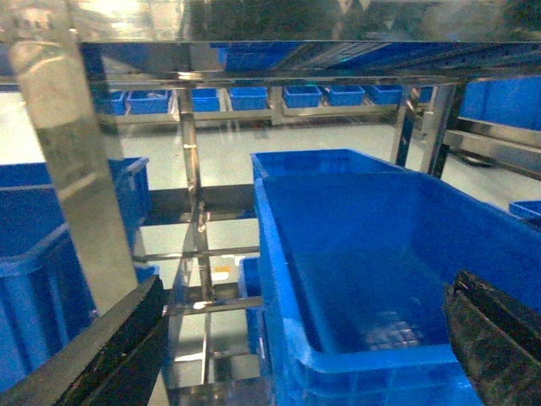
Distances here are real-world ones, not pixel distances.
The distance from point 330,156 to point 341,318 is 25.5 inches.
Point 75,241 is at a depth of 9.5 inches.
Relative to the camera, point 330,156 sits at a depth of 41.8 inches.
